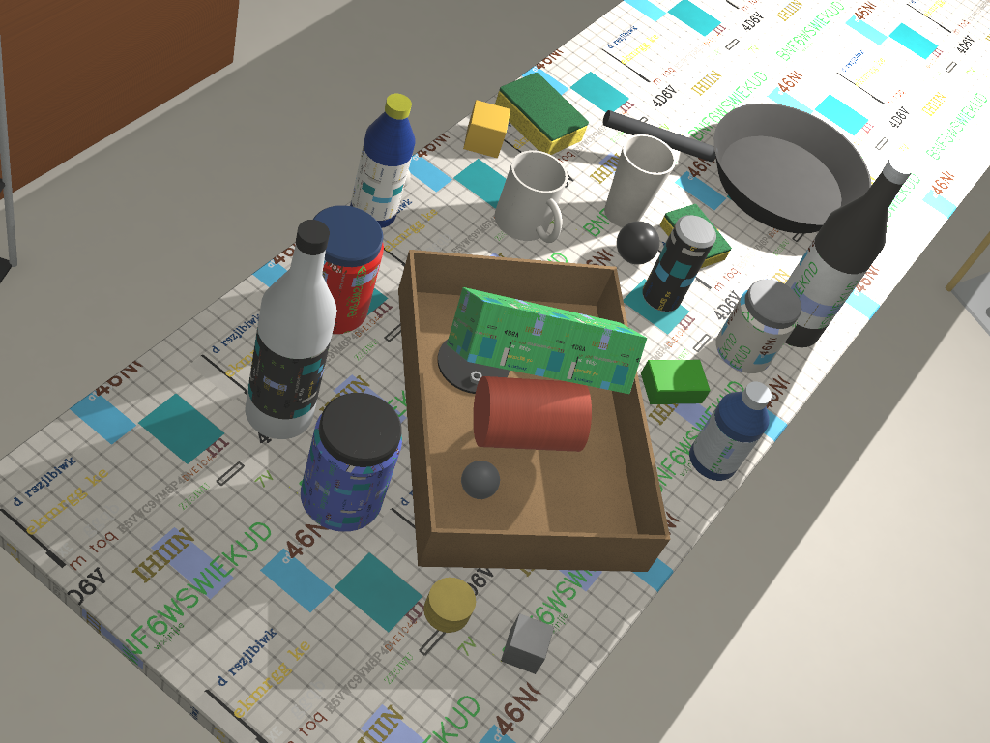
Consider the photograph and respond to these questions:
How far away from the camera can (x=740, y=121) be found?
191.4cm

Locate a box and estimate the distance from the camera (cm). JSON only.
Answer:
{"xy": [545, 341], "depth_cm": 141.6}

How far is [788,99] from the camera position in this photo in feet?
6.626

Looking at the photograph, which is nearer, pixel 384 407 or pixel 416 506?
pixel 384 407

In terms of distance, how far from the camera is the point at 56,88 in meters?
2.353

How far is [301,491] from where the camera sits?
139.3 cm

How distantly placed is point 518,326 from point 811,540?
1.210 meters

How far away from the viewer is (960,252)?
117.88 inches

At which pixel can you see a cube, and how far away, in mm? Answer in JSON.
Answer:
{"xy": [527, 643], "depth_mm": 1322}

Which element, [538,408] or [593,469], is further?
[593,469]

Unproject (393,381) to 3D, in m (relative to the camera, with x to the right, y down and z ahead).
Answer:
(-0.119, 0.012, 1.523)

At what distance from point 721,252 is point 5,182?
3.963 feet

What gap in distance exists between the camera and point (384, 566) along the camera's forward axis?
137.8 cm

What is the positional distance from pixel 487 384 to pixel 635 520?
0.236 metres

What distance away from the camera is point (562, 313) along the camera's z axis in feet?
4.769

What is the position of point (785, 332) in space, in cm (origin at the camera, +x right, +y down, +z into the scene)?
(35.5, -4.8, 159.6)

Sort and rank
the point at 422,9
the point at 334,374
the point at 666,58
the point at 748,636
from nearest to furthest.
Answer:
the point at 334,374, the point at 666,58, the point at 748,636, the point at 422,9

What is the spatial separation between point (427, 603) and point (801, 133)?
99.5cm

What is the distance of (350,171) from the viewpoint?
2685 millimetres
